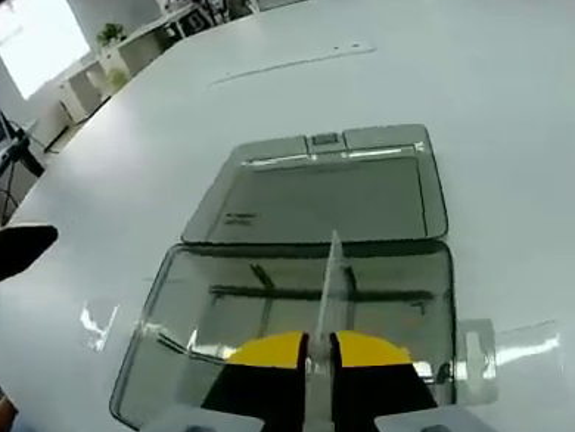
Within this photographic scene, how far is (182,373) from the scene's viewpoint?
0.177 metres

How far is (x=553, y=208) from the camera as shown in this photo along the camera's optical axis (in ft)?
0.528

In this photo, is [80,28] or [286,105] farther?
[80,28]

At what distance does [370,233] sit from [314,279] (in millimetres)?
42

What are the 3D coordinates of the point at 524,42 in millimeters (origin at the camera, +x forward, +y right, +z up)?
(320, 364, 266)

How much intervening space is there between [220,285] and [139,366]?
82mm

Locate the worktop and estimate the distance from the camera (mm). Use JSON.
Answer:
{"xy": [549, 130], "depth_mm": 203}

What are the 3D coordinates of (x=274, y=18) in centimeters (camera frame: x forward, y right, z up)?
(78.6, -4.6, 58.1)

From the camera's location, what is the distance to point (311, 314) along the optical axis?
0.181 m

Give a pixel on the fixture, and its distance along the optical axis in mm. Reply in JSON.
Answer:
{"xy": [291, 300], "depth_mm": 191}

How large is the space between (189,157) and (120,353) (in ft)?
0.777

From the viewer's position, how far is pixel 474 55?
1.068ft

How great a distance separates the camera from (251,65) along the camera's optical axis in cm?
51.7

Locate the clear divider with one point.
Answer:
[329,285]

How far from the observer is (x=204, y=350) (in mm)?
185

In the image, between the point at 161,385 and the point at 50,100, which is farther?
the point at 50,100

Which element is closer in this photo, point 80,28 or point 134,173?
point 134,173

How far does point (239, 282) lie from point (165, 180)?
19.6cm

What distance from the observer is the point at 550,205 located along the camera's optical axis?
0.163 metres

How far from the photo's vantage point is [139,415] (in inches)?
5.10
